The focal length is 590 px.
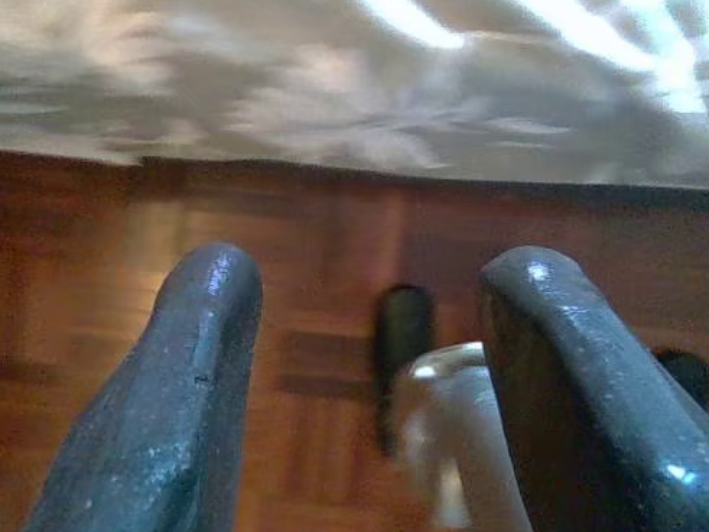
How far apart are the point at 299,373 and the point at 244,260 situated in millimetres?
624

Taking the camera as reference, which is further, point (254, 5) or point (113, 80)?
point (113, 80)

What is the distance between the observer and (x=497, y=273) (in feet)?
0.32

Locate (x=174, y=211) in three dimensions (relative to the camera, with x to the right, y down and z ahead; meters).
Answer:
(-0.220, -0.065, 0.692)

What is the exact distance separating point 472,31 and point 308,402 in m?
0.52

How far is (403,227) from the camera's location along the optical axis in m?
0.70

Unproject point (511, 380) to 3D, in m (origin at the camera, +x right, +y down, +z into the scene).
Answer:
(0.024, 0.018, 0.091)

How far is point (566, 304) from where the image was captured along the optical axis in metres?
0.08

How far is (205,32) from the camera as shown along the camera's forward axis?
0.904 feet

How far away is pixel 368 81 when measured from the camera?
311 millimetres

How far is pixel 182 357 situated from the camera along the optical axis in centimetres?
6.6

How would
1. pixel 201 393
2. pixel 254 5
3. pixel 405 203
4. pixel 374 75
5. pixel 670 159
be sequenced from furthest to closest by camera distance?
1. pixel 405 203
2. pixel 670 159
3. pixel 374 75
4. pixel 254 5
5. pixel 201 393

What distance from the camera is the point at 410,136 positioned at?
38.1 centimetres

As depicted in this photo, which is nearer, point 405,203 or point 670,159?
point 670,159

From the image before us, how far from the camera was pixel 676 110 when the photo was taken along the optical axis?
1.061 ft

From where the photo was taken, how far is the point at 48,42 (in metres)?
0.27

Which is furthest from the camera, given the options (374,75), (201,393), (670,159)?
(670,159)

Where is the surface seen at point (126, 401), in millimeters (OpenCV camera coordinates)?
(-25, 15, 61)

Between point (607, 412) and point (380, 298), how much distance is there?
630mm

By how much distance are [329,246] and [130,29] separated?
17.27 inches

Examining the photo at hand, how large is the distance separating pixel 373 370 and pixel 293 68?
46.5 centimetres

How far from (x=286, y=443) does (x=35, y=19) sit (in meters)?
0.56

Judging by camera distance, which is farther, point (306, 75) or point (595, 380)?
point (306, 75)
